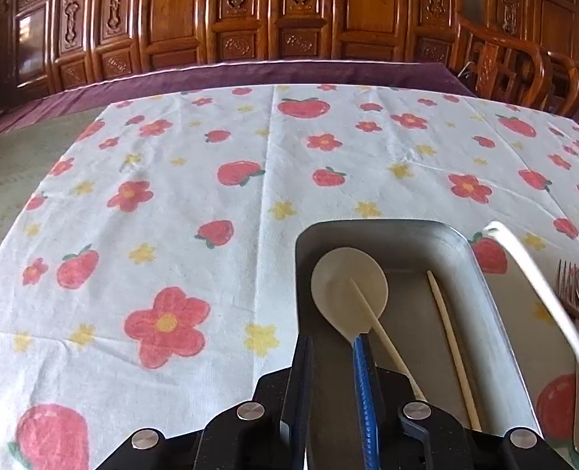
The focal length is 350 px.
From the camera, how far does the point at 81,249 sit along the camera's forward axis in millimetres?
303

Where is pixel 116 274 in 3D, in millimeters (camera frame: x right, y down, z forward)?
(-155, 33, 279)

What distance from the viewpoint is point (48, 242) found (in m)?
0.314

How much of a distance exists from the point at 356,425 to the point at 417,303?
0.345ft

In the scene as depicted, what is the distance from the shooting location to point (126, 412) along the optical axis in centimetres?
19.2

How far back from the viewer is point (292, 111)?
49.8cm

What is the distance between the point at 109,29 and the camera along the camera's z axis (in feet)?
3.394

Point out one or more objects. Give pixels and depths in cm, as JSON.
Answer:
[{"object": "metal tray", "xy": [453, 241], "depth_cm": 22.9}, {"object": "pale chopstick", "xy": [455, 348], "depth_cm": 21.1}, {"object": "pale spoon", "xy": [348, 289], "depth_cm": 23.4}]

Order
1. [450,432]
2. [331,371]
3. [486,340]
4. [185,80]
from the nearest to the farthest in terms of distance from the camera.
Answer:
1. [450,432]
2. [486,340]
3. [331,371]
4. [185,80]

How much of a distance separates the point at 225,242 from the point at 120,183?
0.596 ft

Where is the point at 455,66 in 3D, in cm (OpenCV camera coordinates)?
(57.5, -62.6, 104.2)

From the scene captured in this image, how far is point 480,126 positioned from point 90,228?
22.32 inches

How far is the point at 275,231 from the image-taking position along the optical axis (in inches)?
12.19

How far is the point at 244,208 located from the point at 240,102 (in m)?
0.275

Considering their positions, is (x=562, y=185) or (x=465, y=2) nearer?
(x=562, y=185)

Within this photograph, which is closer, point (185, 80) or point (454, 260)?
point (454, 260)

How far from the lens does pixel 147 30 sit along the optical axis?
41.31 inches

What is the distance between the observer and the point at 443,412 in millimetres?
70
